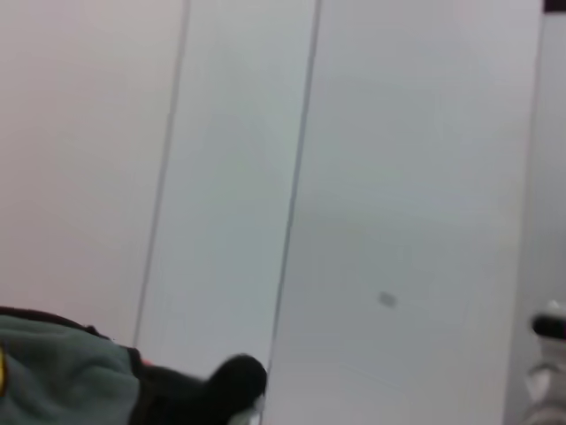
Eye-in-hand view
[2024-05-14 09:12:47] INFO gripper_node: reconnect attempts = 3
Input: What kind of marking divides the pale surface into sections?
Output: Thin grey lines run up it at a slight slant.
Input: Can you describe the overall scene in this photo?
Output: A blurry, pale surface with thin, slightly slanted lines fills most of the view. A grey-green and black object pokes in at the lower left, ending in a rounded black tip. Some out-of-focus dark and light shapes sit along the right edge.
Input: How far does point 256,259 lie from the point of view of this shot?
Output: 0.879 m
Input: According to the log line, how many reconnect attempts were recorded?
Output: The log recorded 3 reconnect attempts.
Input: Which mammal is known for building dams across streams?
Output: The beaver
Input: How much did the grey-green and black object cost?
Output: The photo can't tell us that.
